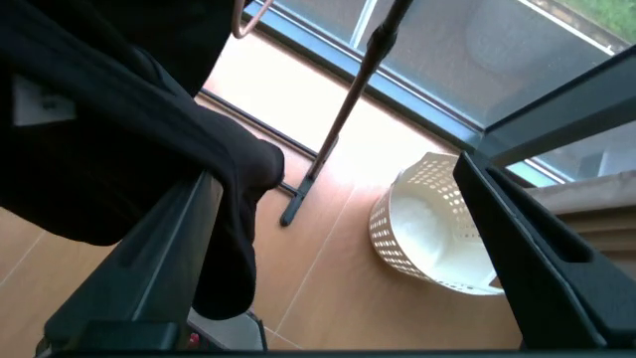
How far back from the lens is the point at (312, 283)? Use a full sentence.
The point at (312, 283) lies at roughly 44.3 inches from the camera.
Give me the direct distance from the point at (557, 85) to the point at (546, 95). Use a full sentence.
Taking depth into account, the point at (557, 85) and the point at (546, 95) are 1.9 inches apart.
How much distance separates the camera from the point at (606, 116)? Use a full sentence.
Along the camera's viewing axis, the point at (606, 116) is 28.8 inches out.
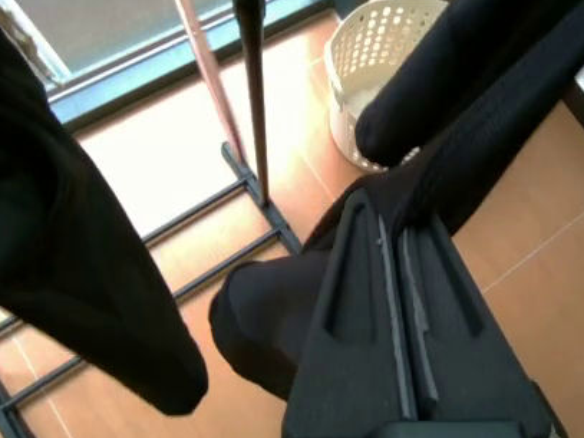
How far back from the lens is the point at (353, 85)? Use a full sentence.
The point at (353, 85) lies at roughly 52.5 inches from the camera.
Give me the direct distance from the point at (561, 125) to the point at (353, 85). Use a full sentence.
Taking depth into account, the point at (561, 125) and the point at (353, 85) are 26.8 inches apart.
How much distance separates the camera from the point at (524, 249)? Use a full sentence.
Along the camera's viewing axis, the point at (524, 249) is 49.8 inches out.
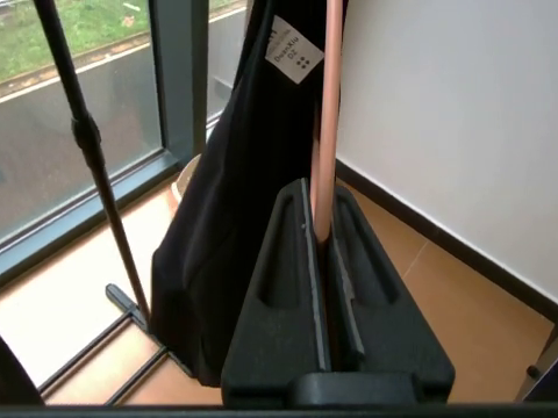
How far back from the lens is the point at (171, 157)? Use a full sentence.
The point at (171, 157) lies at roughly 60.6 inches from the camera.
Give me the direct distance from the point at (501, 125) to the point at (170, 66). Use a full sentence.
Taking depth into account, the point at (501, 125) and the point at (170, 66) are 40.7 inches apart.
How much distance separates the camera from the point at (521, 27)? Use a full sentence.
Along the camera's viewing axis, the point at (521, 27) is 37.6 inches out.
